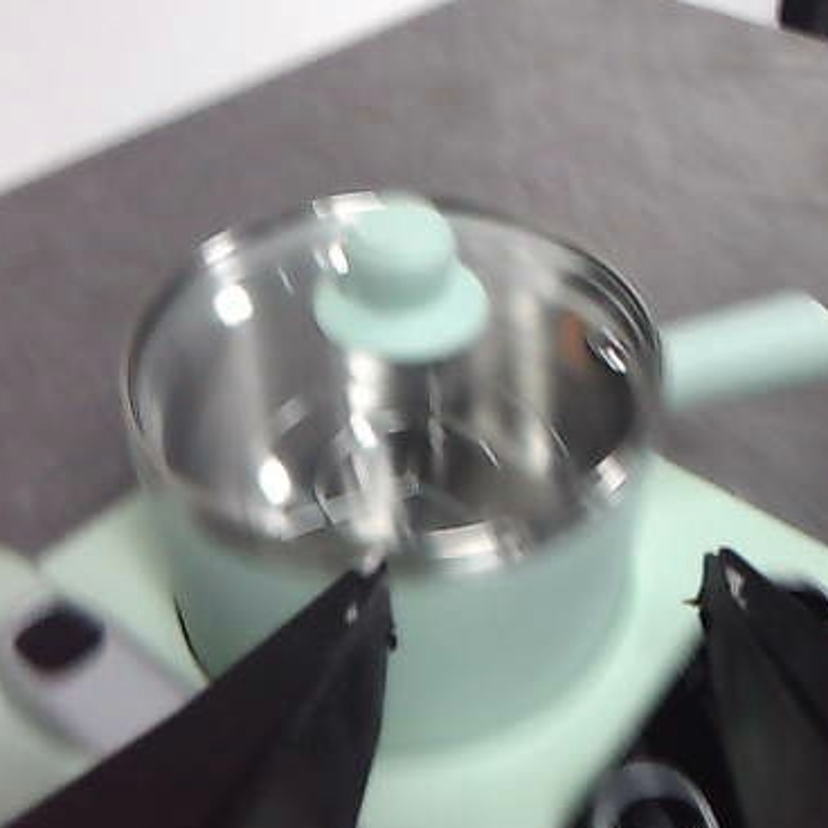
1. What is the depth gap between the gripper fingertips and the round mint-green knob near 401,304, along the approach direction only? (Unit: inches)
6.5 in.
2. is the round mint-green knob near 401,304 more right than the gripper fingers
No.
